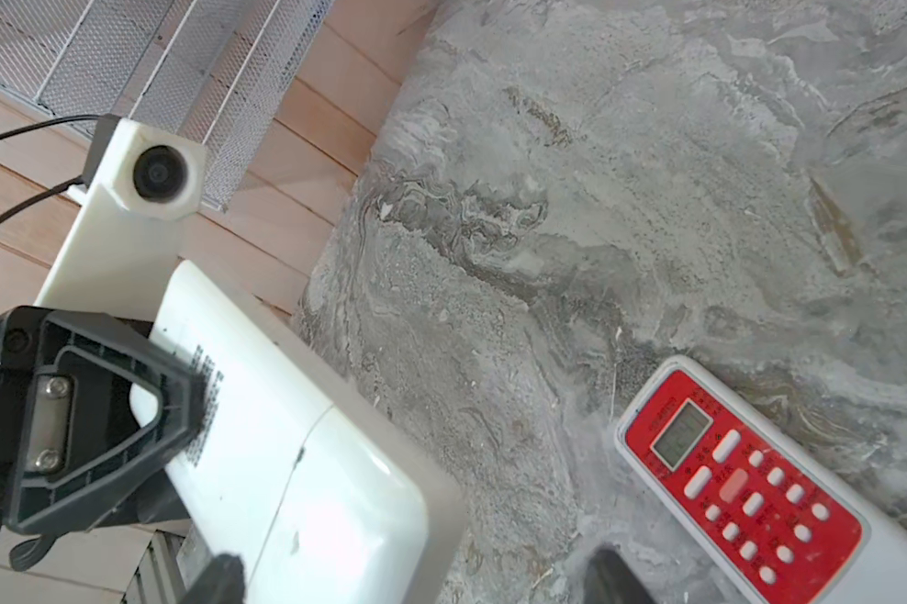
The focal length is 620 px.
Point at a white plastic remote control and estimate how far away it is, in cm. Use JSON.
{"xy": [848, 587], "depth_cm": 20.7}
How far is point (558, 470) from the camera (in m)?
0.334
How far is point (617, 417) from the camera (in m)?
0.321
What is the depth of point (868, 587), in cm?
20.3
